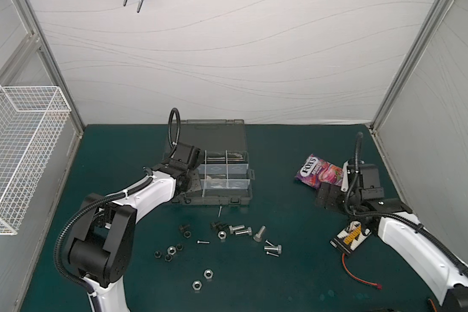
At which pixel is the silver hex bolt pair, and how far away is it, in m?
(270, 248), 0.918 m
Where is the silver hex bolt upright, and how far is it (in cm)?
(257, 237), 92.7 cm
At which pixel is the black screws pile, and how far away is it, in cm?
(218, 224), 95.6 cm
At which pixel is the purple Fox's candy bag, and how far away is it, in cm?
(315, 171), 106.8 cm
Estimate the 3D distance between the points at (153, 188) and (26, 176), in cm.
26.5
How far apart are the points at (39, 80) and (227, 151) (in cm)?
65.8
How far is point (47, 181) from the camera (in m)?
1.13
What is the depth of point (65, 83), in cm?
110.9
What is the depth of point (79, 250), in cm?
50.6
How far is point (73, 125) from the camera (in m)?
1.24
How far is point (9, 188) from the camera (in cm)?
58.3
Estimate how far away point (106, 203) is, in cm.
53.6
